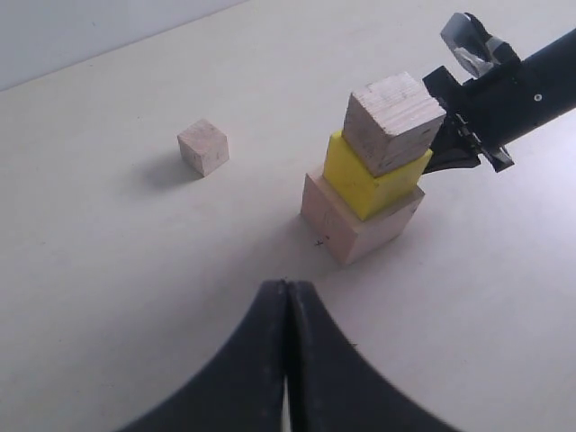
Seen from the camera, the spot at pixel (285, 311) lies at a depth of 9.8 cm.
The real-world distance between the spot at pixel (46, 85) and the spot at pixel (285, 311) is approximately 57.6 cm.
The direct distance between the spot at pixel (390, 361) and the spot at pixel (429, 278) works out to 9.6 cm.
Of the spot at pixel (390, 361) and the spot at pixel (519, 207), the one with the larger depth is the spot at pixel (519, 207).
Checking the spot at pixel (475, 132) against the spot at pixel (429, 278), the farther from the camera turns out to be the spot at pixel (429, 278).
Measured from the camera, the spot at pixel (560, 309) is 44.5 cm away.
